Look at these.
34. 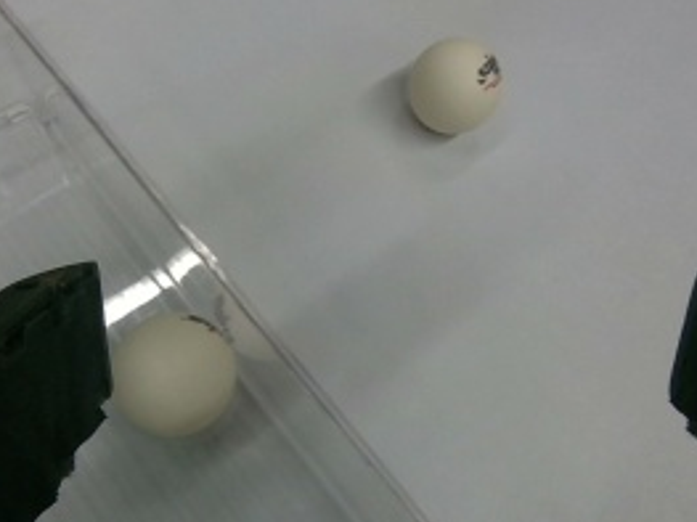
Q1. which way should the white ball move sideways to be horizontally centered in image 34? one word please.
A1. left

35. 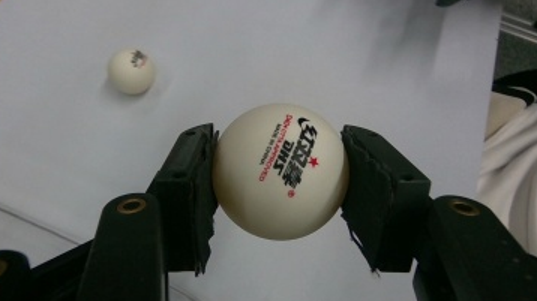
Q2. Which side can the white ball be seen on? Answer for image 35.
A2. left

